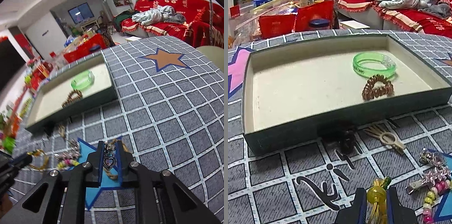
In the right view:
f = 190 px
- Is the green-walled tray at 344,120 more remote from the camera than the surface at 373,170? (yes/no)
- Yes.
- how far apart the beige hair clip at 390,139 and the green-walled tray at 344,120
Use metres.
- Straight line: 0.057 m.
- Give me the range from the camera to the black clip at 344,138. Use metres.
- Looks like 0.204 m.
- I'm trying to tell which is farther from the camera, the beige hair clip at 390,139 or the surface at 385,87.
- My answer is the surface at 385,87.
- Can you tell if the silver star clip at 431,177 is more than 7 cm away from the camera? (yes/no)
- Yes.
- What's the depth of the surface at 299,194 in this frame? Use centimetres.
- About 15.7 cm from the camera.
